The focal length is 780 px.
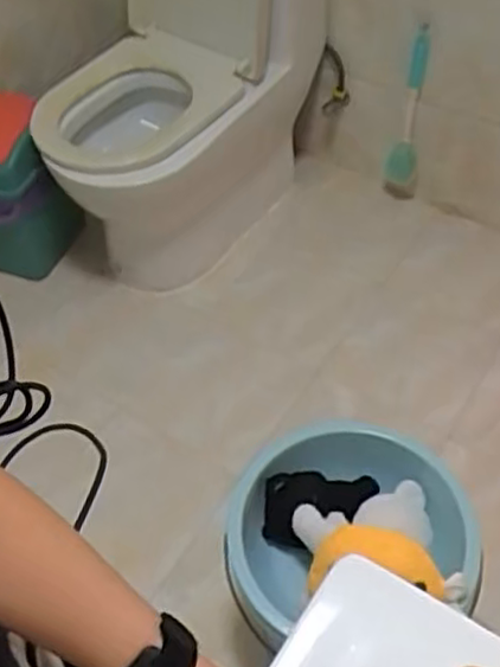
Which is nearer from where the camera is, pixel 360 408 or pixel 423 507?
pixel 423 507

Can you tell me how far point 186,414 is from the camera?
1548mm

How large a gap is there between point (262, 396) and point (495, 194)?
0.66 metres

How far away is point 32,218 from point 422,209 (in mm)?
853

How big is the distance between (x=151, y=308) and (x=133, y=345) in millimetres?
97

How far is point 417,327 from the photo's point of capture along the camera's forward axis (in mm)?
1609

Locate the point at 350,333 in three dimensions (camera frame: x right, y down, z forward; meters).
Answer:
(0.211, 0.000, 1.645)

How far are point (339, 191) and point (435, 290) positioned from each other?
0.37m

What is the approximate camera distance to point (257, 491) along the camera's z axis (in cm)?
114.7

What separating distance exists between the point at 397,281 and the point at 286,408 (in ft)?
1.29

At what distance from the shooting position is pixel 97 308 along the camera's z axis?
171.0 centimetres

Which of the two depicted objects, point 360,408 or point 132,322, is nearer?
point 360,408

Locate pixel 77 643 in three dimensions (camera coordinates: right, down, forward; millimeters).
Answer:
(-86, 154, 390)

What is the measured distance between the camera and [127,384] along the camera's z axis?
1602mm

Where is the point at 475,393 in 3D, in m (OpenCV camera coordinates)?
(0.444, 0.119, 1.540)

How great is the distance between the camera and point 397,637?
0.57 meters

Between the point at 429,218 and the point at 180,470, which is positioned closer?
the point at 180,470

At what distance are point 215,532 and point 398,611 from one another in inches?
32.09

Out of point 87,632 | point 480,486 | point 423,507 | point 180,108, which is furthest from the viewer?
point 180,108

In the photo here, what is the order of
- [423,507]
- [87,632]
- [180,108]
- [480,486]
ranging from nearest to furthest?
[87,632]
[423,507]
[480,486]
[180,108]

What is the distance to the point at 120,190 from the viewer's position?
4.733 ft

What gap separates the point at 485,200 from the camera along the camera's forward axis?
1.67 metres

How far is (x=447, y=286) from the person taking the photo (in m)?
1.63
